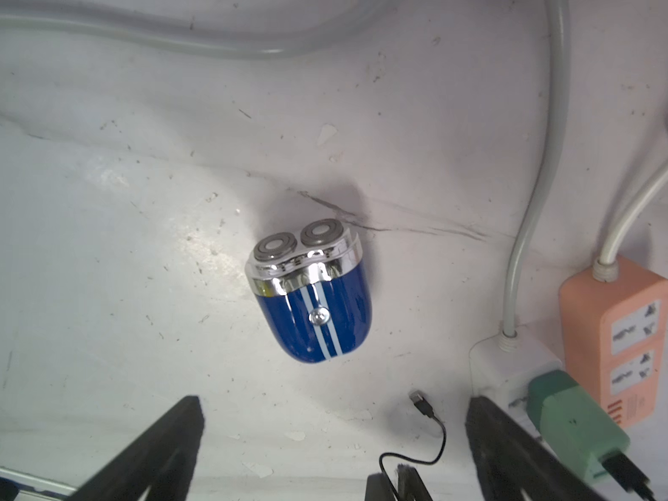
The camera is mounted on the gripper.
Please find the distance between the electric shaver at x=313, y=300 and the gripper's fingertips. In centimeters, please. Number only.
4.9
